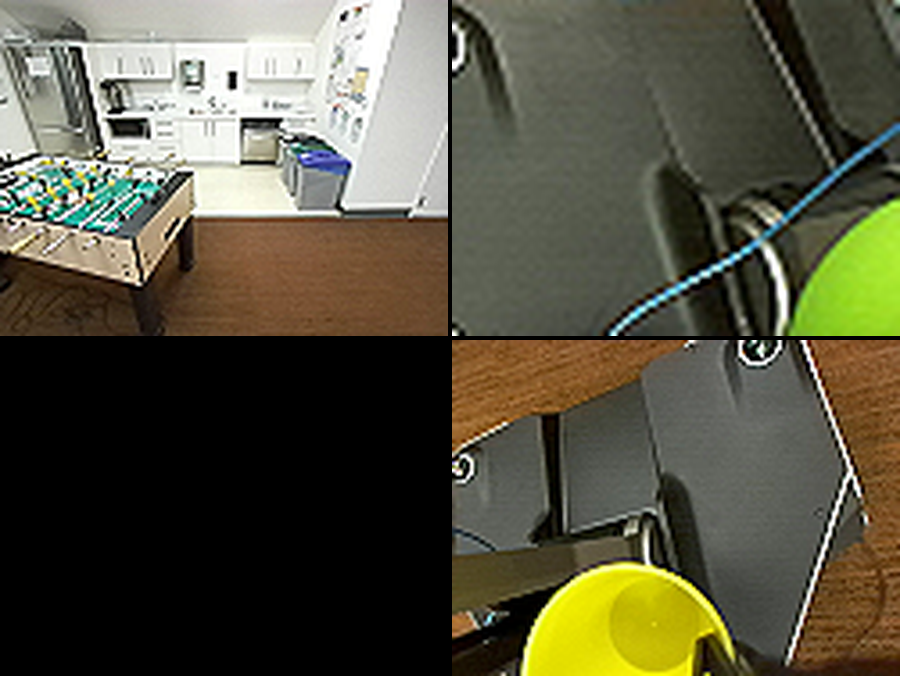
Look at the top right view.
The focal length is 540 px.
Identify the one closer to the camera: the surface at (849,303) or the surface at (814,73). The surface at (849,303) is closest.
Give me the depth of the surface at (725,103). No need to be exact. Estimated at 0.56 m.
Q: distance between the surface at (525,85) and the surface at (791,97)? No need to be exact. 0.29 m
depth of the surface at (525,85)
No need to be exact. It's about 0.46 m away.
More than 1.2 m between the camera and the surface at (637,20)? no
What's the range from the camera to the surface at (590,26)? No need to be exact. It's about 0.50 m away.
How far back from the lens is the surface at (791,97)? No need to be exact. 0.60 m, roughly.
